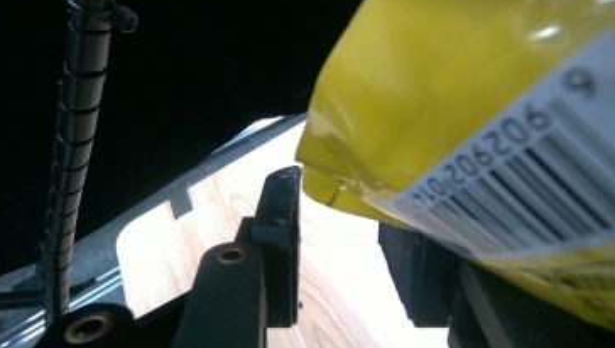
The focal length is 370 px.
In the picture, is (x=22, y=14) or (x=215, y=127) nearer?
(x=22, y=14)

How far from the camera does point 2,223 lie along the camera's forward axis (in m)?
1.082

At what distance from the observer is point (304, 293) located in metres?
0.275

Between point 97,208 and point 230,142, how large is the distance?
0.471 meters

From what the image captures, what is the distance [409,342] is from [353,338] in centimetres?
3.6

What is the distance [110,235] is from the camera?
1329mm

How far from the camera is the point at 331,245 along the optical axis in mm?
298

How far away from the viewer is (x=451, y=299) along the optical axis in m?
0.075

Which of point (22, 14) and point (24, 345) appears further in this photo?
point (24, 345)

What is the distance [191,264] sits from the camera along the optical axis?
0.325m

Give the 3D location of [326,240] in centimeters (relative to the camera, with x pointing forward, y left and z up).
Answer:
(30.3, -1.6, -5.5)

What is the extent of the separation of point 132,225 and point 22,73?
712 millimetres

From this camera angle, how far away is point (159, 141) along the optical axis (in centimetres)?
108.9

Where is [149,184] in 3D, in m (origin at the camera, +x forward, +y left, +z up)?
(1.182, 0.506, -0.036)

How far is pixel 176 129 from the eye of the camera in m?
1.084

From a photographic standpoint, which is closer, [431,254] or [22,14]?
[431,254]

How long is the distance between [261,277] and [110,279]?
52.45 inches

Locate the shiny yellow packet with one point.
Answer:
(495, 85)
